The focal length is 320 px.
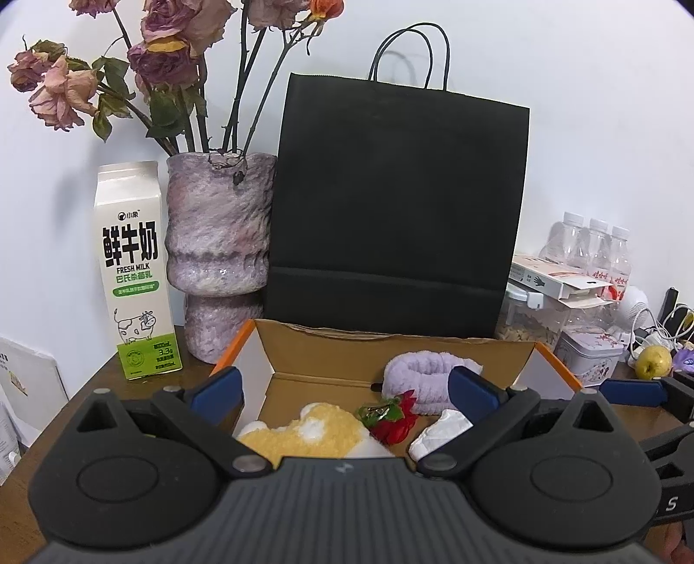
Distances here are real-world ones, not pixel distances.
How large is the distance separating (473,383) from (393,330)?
226 millimetres

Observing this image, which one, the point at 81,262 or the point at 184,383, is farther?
the point at 81,262

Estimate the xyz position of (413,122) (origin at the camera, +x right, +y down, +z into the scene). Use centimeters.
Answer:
(6.6, -16.2, 27.9)

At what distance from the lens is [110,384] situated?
11.19 inches

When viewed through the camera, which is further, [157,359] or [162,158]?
[162,158]

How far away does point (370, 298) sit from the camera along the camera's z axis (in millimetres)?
331

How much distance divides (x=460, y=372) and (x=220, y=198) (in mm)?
260

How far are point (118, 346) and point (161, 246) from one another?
12.1 centimetres

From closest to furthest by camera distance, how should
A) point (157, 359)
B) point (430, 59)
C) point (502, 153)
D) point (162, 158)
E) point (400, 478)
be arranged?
point (400, 478) → point (502, 153) → point (157, 359) → point (430, 59) → point (162, 158)

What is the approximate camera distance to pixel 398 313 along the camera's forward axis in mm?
334

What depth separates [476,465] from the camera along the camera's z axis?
0.058m

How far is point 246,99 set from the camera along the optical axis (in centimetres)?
35.9

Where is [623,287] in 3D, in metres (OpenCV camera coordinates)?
(0.466, -0.003, 0.393)

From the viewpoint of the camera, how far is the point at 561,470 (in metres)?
0.047

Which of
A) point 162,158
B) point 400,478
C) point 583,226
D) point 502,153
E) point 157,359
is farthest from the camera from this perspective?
point 583,226

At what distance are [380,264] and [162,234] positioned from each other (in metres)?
0.224

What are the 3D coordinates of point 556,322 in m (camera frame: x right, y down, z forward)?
(0.268, 0.043, 0.347)

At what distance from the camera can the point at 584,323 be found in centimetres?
40.7

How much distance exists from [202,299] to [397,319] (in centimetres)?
21.4

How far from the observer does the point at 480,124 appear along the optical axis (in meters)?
0.271

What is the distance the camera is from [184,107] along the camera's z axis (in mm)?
252

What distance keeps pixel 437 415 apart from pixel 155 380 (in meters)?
0.311

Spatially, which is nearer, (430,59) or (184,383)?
(184,383)
